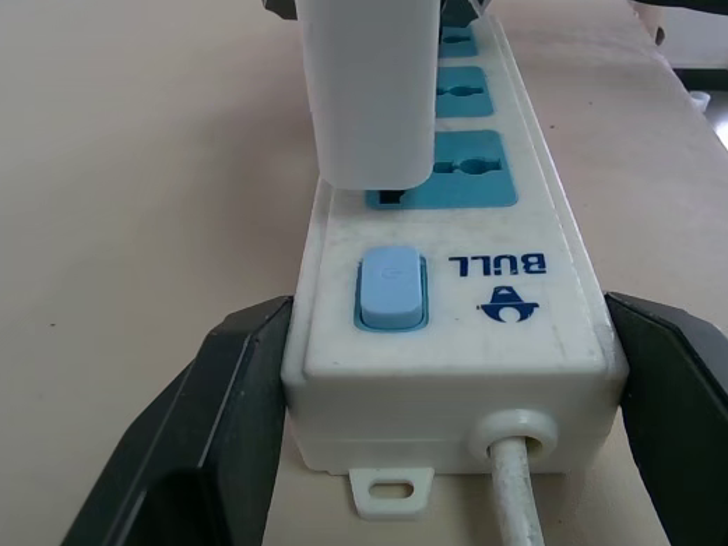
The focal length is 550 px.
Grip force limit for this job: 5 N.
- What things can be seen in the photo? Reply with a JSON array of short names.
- ["power strip", "blue sockets", "light blue switch", "white plug-like object", "white cable", "black gripper fingers", "pale tabletop"]
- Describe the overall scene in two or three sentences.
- A white power strip with blue sockets lies on a pale, flat surface, with black gripper fingers on either side of its near end. A smooth white object sits over one of the sockets, close to a light blue switch. A white cable comes out of the near end of the strip.
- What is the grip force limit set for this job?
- 5 N
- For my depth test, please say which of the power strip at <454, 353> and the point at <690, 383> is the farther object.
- the power strip at <454, 353>
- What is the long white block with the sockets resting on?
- A pale, flat surface
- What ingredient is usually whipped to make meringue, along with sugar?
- Egg whites
